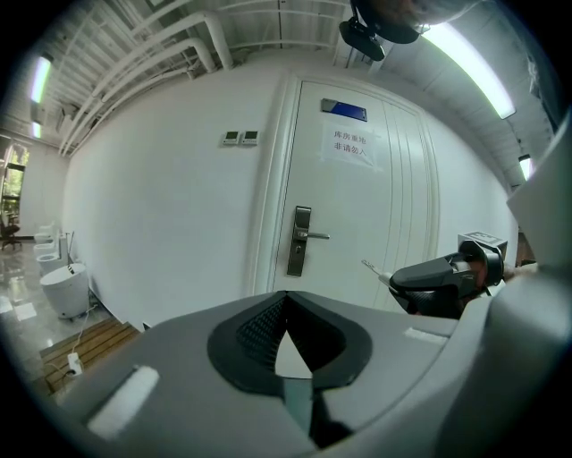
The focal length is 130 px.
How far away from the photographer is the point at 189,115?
0.64 m

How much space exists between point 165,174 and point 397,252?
142.3cm

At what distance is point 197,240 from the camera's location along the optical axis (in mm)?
630

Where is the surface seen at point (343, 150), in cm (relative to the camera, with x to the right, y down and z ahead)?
(29.9, -39.6, 61.6)

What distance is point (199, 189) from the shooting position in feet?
2.07

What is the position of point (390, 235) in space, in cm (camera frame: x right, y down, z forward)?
(54.9, 4.6, 60.9)

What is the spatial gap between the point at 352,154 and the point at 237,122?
657 millimetres

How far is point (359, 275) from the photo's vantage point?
613 millimetres

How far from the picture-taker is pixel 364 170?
61.3 cm

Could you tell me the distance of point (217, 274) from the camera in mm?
625

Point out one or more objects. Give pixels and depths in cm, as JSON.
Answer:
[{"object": "lock plate", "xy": [299, 240], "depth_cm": 61.3}]

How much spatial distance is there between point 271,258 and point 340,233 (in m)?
0.35

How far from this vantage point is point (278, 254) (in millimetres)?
625

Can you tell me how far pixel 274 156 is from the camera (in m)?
0.60

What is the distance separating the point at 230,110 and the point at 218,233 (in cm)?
73.5
